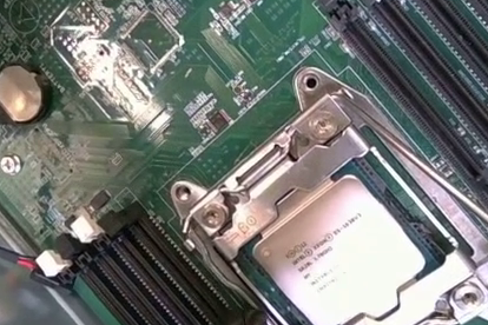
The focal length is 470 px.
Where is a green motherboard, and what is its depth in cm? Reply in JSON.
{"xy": [216, 32], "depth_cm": 15.0}
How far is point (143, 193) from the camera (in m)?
0.170
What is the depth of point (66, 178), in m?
0.176
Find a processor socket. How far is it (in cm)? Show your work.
Position in the image: (340, 256)
Edge pixels: (298, 206), (385, 313)
Span in the image = √((385 - 298)² + (313 - 206)²) = 138 px
Real span ≈ 4.5 cm
Distance = focal length × real span / span in the image = 470 × 4.5 / 138 = 15.3 cm
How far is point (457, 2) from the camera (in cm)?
12.9
